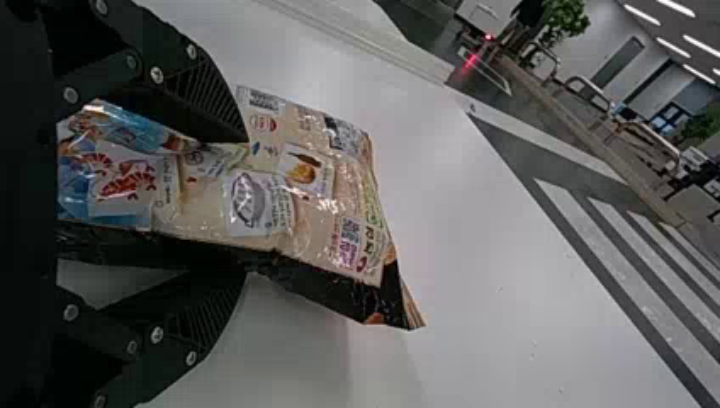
What depth would a depth sensor at the camera report for the point at column 573, row 325?
0.35 meters
What's the depth of the point at column 498, row 374 in this frame?
0.26 meters
What is the distance between the camera and the point at column 668, row 342?
2.32 meters
What depth would a depth sensor at the camera report for the point at column 683, row 215?
5.21 meters
How much distance separates the camera from the point at column 581, row 126?
6.36 meters
